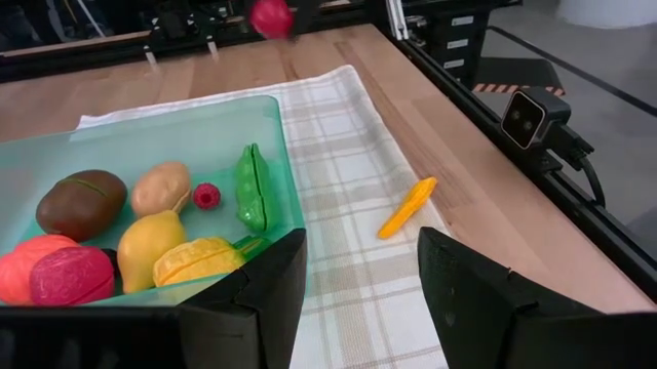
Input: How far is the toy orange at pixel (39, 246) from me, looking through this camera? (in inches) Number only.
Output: 8.8
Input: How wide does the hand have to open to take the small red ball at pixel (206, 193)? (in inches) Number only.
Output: 0.9
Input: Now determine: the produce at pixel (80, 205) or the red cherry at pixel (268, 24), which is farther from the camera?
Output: produce
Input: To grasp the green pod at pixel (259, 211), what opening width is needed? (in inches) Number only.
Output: 1.1
